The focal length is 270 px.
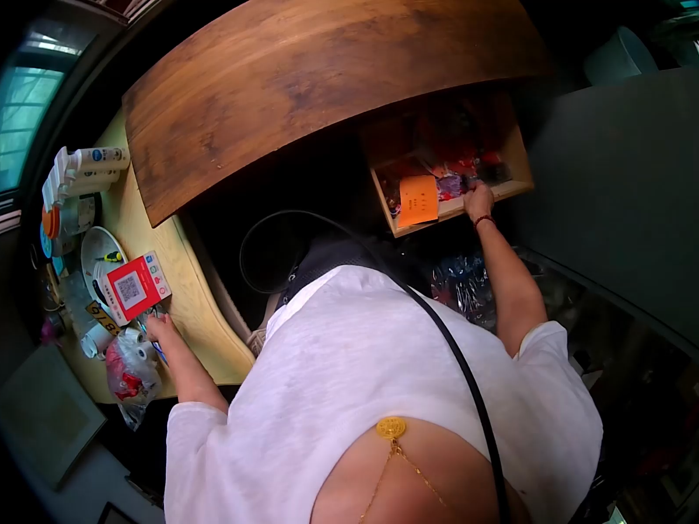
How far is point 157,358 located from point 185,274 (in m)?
0.385

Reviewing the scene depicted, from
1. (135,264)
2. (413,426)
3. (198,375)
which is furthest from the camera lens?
(135,264)

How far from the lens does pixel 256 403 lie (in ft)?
0.578

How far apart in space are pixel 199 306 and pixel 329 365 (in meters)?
0.552

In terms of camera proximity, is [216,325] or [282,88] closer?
[282,88]

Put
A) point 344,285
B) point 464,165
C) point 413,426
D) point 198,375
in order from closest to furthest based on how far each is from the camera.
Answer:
1. point 413,426
2. point 344,285
3. point 198,375
4. point 464,165

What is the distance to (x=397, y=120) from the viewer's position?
0.642 m

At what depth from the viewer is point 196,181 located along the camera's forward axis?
41.5cm

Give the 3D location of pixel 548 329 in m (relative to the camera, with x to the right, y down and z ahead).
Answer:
(0.222, 0.078, 0.236)

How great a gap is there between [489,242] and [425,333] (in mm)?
311

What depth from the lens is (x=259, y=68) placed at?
354 millimetres

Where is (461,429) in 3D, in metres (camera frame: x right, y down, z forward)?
(0.078, 0.123, 0.155)

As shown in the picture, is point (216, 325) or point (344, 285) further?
point (216, 325)

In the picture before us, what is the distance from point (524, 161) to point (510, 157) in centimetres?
8.5

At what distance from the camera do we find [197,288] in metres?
0.589

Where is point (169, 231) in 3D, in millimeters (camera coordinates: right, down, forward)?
(-440, -71, 546)

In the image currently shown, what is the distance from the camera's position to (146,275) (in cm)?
53.7

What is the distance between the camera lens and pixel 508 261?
1.246ft

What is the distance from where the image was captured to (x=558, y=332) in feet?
0.750

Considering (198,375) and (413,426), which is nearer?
(413,426)

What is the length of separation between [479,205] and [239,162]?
0.459m

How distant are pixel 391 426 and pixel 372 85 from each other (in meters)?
0.441

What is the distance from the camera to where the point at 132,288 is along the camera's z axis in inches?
19.68
